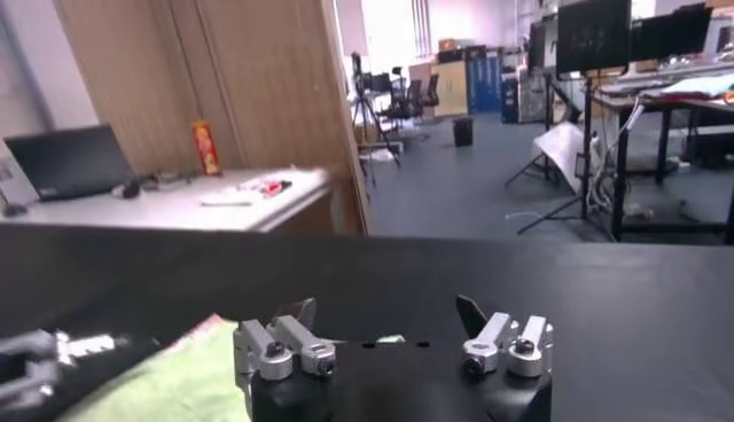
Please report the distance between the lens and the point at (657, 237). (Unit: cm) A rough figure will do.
Maybe 205 centimeters.

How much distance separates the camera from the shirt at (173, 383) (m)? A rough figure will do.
Around 0.34 meters.

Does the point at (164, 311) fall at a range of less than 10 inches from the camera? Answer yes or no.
no

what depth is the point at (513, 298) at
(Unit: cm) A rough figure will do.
Around 44 centimeters.

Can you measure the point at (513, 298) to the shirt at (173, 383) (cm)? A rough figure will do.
Roughly 36 centimeters.

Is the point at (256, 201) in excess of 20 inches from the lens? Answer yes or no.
yes

